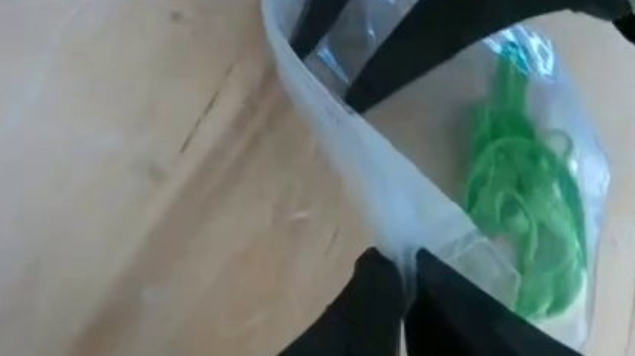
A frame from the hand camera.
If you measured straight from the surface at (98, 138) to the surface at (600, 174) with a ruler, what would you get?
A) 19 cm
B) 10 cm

A) 19 cm

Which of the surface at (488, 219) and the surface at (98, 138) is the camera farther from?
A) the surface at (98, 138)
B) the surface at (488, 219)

B) the surface at (488, 219)

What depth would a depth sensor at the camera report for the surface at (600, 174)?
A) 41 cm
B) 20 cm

B) 20 cm

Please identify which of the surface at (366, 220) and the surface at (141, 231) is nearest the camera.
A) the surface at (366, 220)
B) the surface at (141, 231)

B) the surface at (141, 231)

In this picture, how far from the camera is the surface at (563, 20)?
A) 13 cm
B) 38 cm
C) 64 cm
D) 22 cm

D) 22 cm

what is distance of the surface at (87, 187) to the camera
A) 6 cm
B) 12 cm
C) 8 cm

B) 12 cm

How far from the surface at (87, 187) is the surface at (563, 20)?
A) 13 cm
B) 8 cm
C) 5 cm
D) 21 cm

D) 21 cm

